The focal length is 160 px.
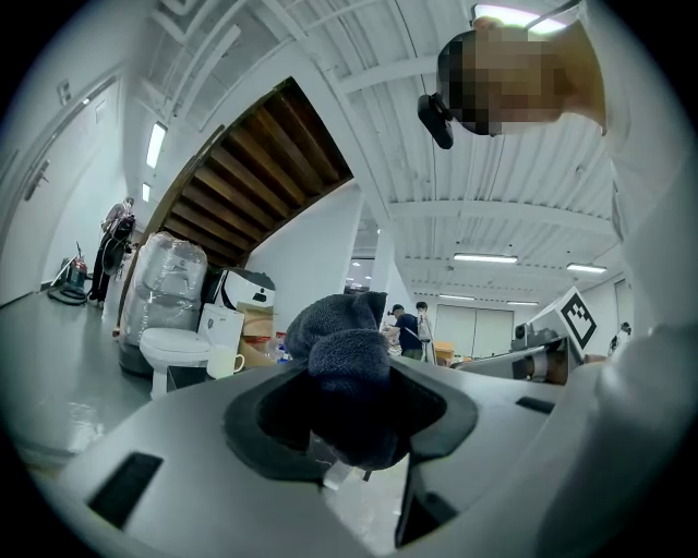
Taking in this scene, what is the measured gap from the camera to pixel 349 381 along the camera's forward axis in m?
0.070

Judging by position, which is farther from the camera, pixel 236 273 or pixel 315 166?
pixel 315 166

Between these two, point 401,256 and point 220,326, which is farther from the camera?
point 401,256

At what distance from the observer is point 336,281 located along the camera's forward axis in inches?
61.69

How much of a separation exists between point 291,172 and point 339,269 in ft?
4.040

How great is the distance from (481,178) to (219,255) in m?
3.602

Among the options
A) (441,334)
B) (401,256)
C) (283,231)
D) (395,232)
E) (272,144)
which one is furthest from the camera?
(441,334)

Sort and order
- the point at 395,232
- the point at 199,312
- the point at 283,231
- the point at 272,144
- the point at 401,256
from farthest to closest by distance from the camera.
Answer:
the point at 401,256 → the point at 395,232 → the point at 283,231 → the point at 272,144 → the point at 199,312

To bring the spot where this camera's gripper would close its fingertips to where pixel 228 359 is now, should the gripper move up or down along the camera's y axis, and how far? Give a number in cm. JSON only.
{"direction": "down", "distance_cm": 19.7}

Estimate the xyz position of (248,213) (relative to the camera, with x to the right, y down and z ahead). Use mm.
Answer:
(-1190, -777, 1718)

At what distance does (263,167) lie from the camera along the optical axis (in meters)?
1.376

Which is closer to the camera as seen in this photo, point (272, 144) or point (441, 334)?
point (272, 144)

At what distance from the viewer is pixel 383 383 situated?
0.074 metres

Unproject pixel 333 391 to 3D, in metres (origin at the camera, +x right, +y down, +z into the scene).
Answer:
(-0.007, 0.057, 0.072)

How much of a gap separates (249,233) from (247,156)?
0.998 m

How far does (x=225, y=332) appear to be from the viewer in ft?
3.092

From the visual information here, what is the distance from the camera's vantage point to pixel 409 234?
2.913 metres

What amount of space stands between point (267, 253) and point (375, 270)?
1.534 meters

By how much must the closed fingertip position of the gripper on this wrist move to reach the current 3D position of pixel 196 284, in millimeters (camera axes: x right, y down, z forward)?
(-1232, 5, 949)

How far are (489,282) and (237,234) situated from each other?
572.6cm

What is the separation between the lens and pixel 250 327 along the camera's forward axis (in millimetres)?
1185

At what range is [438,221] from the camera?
7.739 feet

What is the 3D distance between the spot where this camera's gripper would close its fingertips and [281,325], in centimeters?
173.1

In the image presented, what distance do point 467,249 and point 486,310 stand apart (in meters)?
2.968

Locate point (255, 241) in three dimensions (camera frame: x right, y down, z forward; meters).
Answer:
(-1.311, -0.522, 2.142)

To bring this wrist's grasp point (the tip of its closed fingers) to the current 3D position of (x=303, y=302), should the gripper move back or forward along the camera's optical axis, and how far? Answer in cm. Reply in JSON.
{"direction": "forward", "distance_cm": 151.2}

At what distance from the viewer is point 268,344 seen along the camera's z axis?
130.5 centimetres
